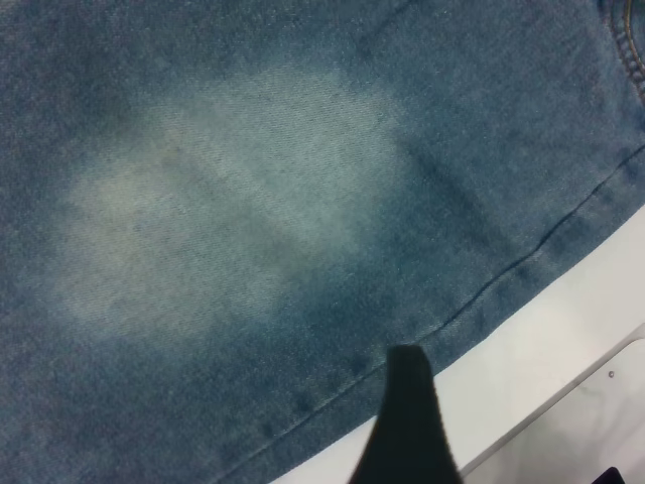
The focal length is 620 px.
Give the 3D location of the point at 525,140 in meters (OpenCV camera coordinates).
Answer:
(0.086, -0.048, 0.273)

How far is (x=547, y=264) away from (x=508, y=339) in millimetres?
39

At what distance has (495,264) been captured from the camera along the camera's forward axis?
0.899 ft

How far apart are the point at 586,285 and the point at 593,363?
0.04m

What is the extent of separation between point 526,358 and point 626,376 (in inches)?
2.23

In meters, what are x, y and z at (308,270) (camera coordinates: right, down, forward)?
(-0.008, 0.009, 0.247)

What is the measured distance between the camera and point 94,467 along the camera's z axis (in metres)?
0.22

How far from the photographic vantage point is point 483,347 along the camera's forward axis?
0.28 m

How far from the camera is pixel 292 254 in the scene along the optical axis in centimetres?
24.5

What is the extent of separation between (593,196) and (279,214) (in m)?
0.15

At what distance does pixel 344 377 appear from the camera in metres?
0.25

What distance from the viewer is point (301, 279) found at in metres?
0.25

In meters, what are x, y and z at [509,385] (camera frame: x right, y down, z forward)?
(0.081, 0.061, 0.279)

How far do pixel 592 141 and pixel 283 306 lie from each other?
0.536 feet

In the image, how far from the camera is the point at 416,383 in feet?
0.35

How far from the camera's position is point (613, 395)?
0.974 feet

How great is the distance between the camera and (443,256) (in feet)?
0.87

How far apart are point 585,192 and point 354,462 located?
0.533 ft
